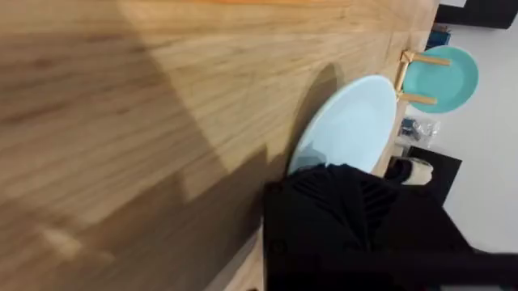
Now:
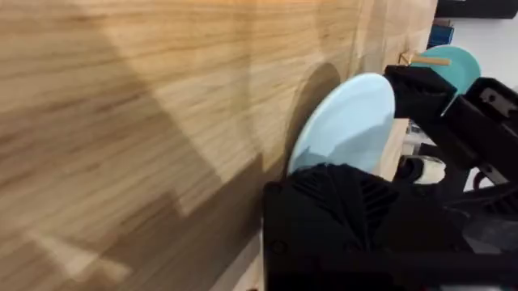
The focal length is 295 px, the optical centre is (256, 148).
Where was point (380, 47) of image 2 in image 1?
[387, 40]
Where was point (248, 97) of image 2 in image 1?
[268, 66]
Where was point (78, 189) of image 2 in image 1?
[107, 132]
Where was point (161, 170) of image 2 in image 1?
[184, 126]
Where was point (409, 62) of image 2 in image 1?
[410, 60]
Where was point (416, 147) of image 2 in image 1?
[405, 149]
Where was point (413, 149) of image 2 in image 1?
[403, 152]
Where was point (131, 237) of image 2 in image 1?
[151, 192]
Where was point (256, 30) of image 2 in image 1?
out of view
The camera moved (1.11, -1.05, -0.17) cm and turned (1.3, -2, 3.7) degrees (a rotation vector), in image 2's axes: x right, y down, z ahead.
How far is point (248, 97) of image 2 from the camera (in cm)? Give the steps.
In image 1: (268, 66)
Lens distortion: small
With the camera's turn undone = (268, 66) rotated by (-1.3, 2, -3.7) degrees = (273, 72)
Shift in x = 273 - 248 = 25 px
Pixels from centre = 273 - 256 = 17 px
Depth = (focal length · move right - pixels from centre · move ahead) / shift = (295 · 1.11 - 17 · (-0.17)) / 25 = (327.45 - (-2.89)) / 25 = 330.34 / 25 = 13.2 cm
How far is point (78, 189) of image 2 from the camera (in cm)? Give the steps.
In image 1: (107, 132)
Lens distortion: small
With the camera's turn undone = (107, 132) rotated by (-1.3, 2, -3.7) degrees = (119, 148)
Shift in x = 119 - 78 = 41 px
Pixels from centre = 119 - 256 = -137 px
Depth = (focal length · move right - pixels from centre · move ahead) / shift = (295 · 1.11 - (-137) · (-0.17)) / 41 = (327.45 - 23.29) / 41 = 304.16 / 41 = 7.4 cm
